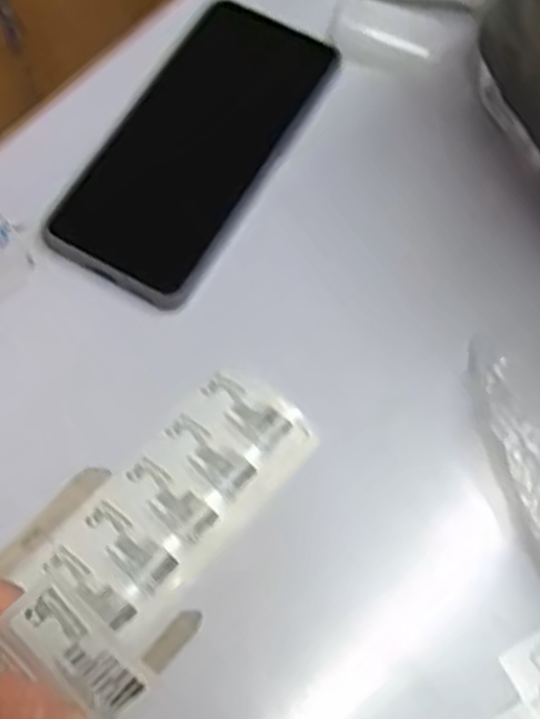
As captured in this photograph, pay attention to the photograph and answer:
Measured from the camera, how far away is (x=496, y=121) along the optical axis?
17.82 inches

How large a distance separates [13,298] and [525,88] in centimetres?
24.7

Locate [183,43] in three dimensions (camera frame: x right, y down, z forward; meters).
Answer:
(-0.045, -0.160, 0.454)

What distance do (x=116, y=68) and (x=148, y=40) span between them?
2.5 centimetres

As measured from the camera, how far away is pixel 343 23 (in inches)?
18.24

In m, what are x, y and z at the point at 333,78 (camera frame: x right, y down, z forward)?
(0.031, -0.139, 0.449)

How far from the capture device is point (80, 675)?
0.260m

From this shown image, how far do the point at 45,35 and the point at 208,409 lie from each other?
0.433m

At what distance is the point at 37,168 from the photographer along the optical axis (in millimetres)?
426

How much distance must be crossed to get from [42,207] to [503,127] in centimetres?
22.9

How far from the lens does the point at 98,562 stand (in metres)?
0.353

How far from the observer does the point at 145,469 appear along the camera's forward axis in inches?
14.59

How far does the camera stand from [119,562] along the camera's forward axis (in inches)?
13.96

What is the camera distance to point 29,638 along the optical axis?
0.260 m

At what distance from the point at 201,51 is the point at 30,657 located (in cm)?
31.2

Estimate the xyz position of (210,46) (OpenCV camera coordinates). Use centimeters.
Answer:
(-3.1, -15.8, 45.2)

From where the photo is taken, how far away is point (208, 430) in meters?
0.380
